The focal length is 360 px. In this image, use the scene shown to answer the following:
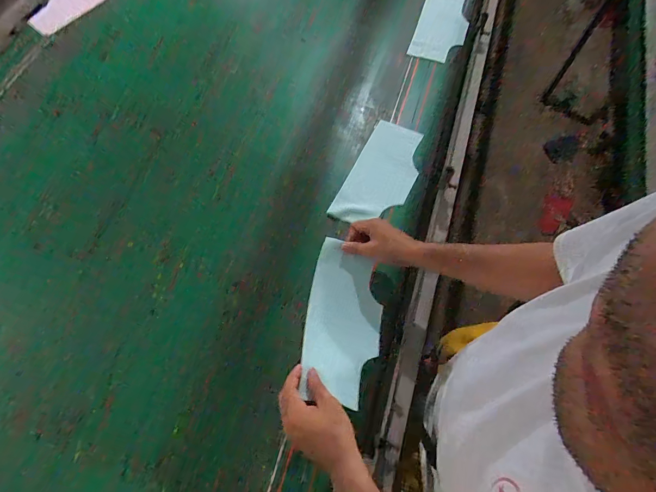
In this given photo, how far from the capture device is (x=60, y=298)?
97.3cm

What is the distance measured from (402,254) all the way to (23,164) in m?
0.941

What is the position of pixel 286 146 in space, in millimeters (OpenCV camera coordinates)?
(-100, -238, 858)

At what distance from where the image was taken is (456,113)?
1193mm

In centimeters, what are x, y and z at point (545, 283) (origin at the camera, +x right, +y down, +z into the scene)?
(32.9, 5.7, 54.0)

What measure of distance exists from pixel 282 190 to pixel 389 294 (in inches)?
15.81

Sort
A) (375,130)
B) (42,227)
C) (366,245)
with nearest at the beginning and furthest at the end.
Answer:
(366,245) < (375,130) < (42,227)

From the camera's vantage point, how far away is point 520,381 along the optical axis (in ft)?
1.062

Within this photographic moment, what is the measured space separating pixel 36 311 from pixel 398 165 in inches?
39.66

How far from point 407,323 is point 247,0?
3.473ft

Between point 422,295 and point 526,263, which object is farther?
point 422,295

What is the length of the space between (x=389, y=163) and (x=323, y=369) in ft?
1.598

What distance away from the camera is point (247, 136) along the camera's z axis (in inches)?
33.36

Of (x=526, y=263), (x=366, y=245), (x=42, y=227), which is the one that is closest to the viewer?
(x=526, y=263)

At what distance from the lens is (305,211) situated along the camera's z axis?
0.910 meters

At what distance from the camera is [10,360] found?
2.948 feet

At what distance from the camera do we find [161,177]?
0.956m

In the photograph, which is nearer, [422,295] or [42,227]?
[422,295]

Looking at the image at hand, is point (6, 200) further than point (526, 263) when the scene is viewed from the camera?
Yes

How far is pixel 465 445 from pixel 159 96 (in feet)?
3.114

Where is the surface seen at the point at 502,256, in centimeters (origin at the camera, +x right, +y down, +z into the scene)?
(27.2, 1.7, 55.6)

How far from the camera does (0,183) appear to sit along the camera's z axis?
33.79 inches

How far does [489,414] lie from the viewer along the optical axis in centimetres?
35.6
